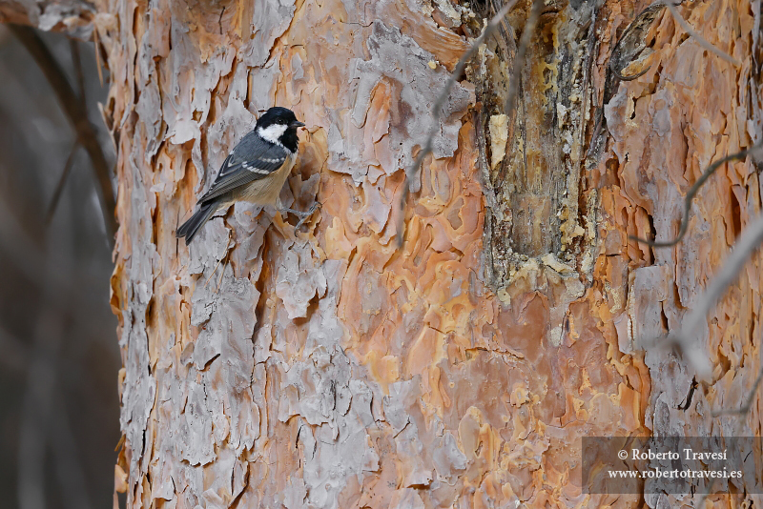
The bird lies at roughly 55.1 cm from the camera.
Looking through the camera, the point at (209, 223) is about 56.3 cm away.
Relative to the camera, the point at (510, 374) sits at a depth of 49.8 cm.
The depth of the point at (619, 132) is 50.6 cm.
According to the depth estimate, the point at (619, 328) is 50.1 cm from the camera.
